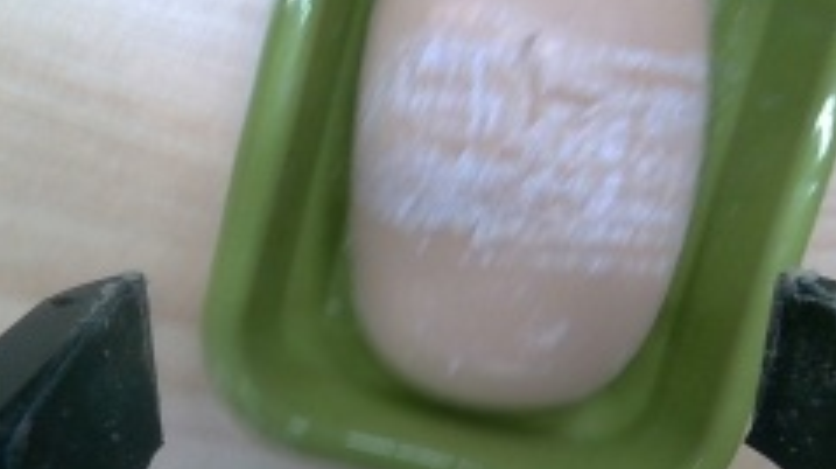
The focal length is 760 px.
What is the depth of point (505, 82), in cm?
11.0
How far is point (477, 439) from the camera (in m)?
0.127
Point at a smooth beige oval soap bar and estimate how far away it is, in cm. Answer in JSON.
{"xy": [536, 47], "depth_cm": 11.0}
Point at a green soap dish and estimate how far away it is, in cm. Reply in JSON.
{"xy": [620, 456], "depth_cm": 13.7}
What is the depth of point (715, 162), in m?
0.136
